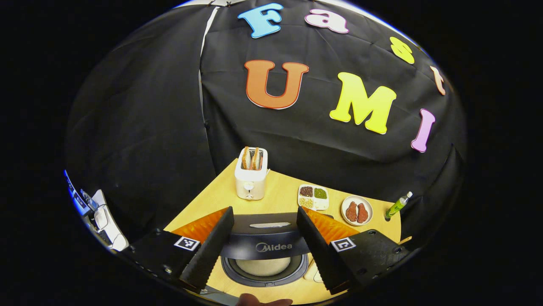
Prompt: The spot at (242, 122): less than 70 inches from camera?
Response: yes

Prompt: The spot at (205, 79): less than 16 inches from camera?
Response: no

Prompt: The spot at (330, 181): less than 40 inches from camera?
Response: yes

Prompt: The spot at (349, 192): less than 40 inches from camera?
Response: yes

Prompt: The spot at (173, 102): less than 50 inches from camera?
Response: yes

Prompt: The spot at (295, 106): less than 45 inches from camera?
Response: yes

